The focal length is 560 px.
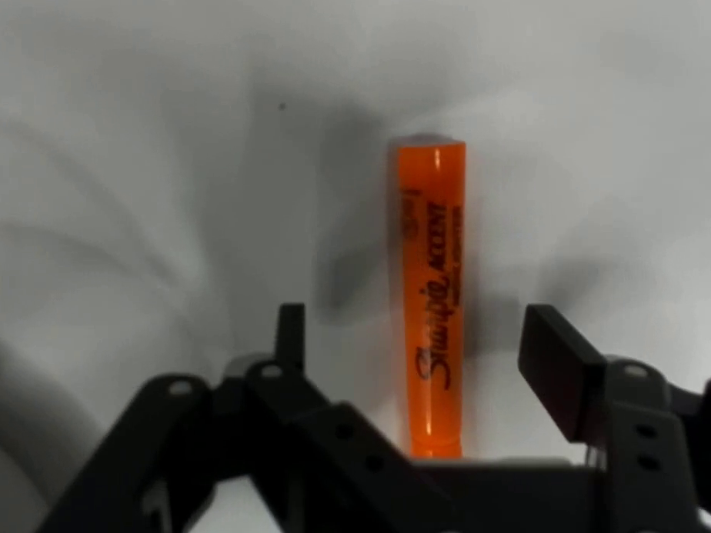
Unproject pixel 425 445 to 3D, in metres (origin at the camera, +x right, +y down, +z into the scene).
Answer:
(0.022, 0.057, 0.180)

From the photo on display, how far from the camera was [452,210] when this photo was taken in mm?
159

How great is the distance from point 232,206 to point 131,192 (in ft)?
0.101

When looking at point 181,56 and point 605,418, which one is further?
point 181,56

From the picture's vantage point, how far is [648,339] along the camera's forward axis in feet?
0.622

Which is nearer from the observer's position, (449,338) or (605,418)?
(605,418)

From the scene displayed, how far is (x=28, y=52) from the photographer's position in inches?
5.98

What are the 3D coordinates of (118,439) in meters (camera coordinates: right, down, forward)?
(-0.042, 0.031, 0.096)

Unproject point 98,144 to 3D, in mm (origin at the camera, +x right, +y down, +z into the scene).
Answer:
(-75, -36, 160)

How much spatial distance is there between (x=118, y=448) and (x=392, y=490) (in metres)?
0.048

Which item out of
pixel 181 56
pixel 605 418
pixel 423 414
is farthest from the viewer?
pixel 423 414

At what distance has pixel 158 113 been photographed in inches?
6.26

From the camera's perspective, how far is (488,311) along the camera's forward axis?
183 millimetres

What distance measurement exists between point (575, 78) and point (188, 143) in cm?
11.1

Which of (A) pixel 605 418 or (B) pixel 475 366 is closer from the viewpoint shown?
(A) pixel 605 418

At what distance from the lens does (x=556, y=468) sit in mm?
98

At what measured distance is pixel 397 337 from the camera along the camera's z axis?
184 mm

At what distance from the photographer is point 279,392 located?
113mm

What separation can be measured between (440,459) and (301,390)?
0.083 m

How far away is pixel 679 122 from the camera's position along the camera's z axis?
17.0 centimetres

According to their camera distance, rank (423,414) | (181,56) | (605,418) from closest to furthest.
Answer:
1. (605,418)
2. (181,56)
3. (423,414)

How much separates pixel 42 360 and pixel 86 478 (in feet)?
0.360

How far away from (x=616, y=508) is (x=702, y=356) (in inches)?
5.42
